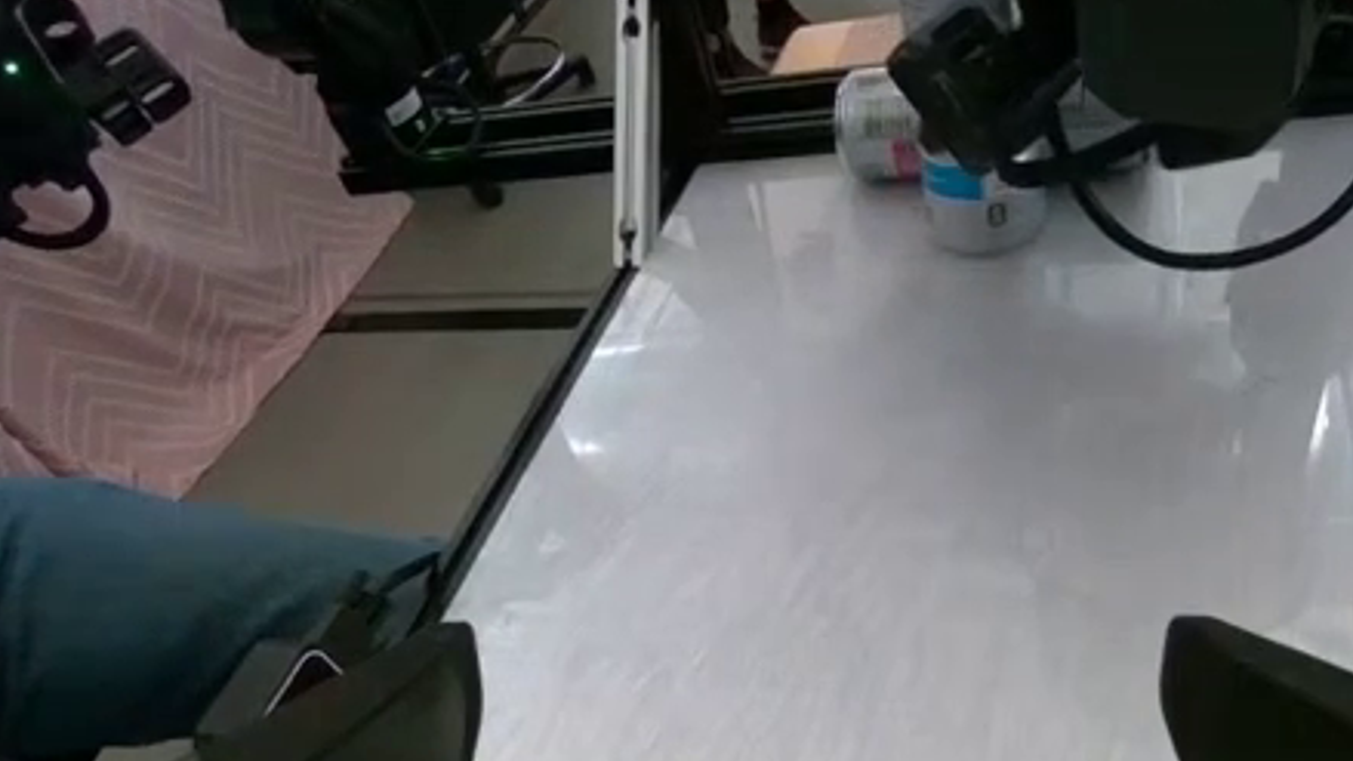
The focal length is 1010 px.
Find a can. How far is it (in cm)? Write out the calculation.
Position in the image: (876, 124)
Opposite edges: (878, 69), (878, 180)
Size in the image = 180 - 69 = 111 px
True size ~ 5.5 cm
Depth = focal length * true size / size in the image = 1010 * 5.5 / 111 = 50.0 cm
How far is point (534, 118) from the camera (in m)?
0.677
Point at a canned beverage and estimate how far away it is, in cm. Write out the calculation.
Position in the image: (987, 217)
Opposite edges: (927, 194), (1034, 234)
Size in the image = sqrt((1034 - 927)**2 + (234 - 194)**2) = 114 px
True size ~ 5.5 cm
Depth = focal length * true size / size in the image = 1010 * 5.5 / 114 = 48.7 cm
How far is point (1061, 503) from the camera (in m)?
0.378
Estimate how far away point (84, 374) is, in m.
1.805
